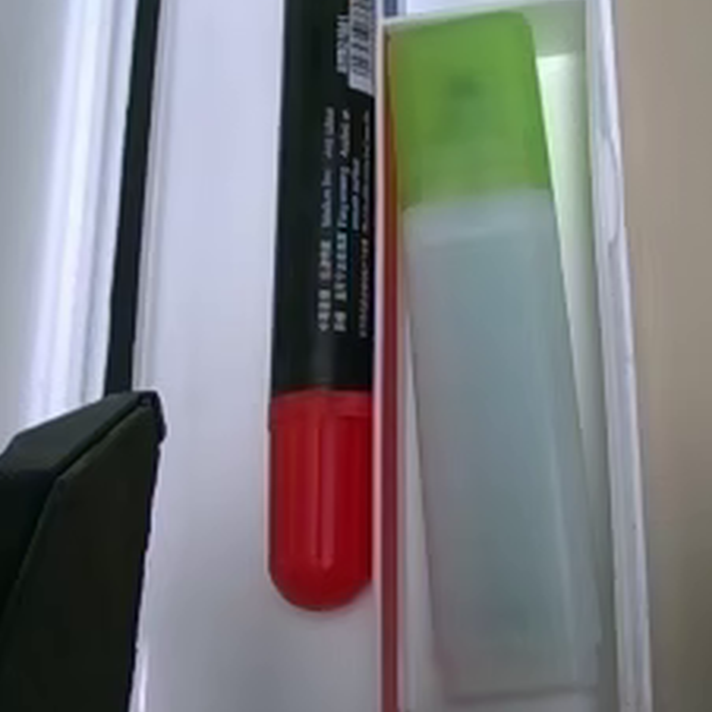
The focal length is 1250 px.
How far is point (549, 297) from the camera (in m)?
0.198
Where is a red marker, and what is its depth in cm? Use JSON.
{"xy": [319, 348], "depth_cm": 19.6}
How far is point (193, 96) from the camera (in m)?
0.229
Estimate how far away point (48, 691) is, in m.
0.094
